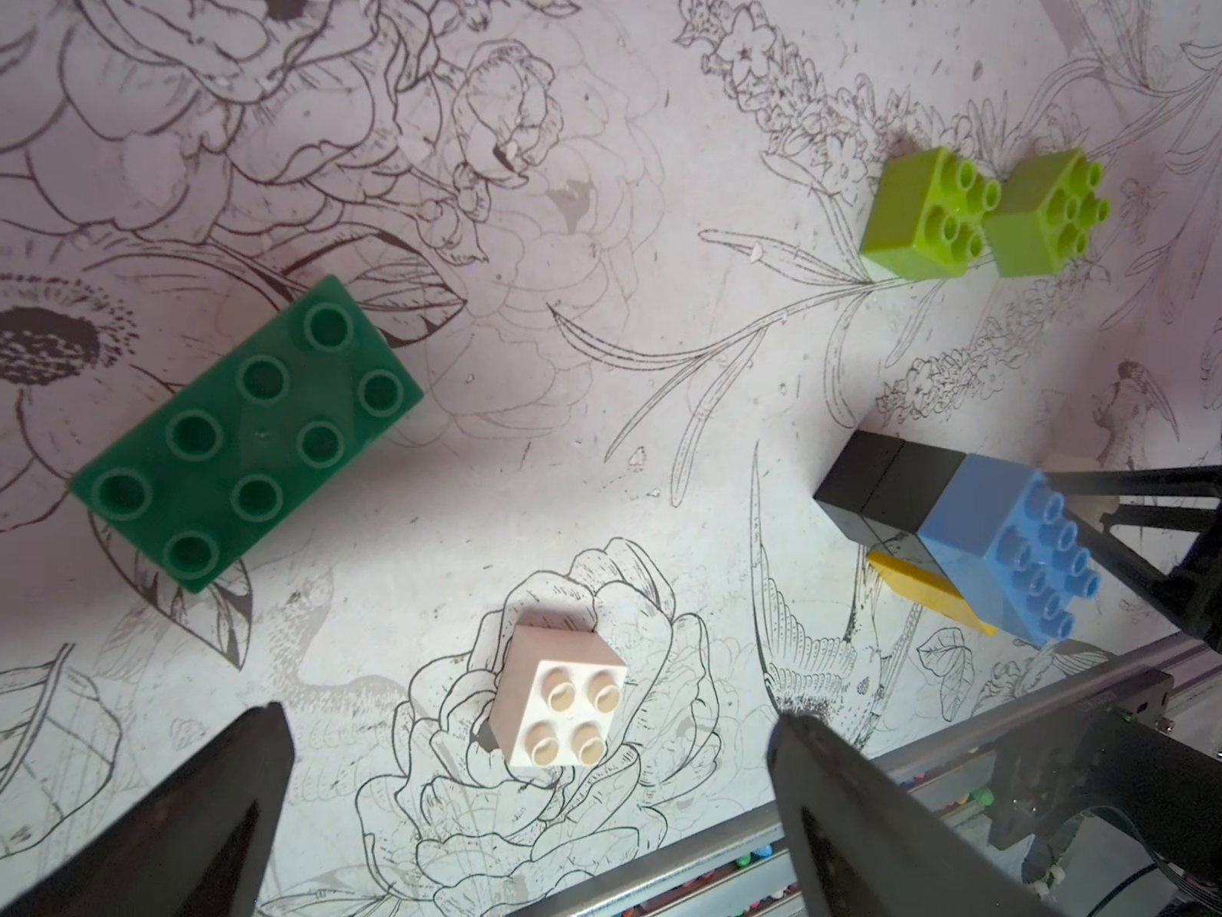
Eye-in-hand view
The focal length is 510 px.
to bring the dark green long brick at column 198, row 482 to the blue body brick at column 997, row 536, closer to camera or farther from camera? farther
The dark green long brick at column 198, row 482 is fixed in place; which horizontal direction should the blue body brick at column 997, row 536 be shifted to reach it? left
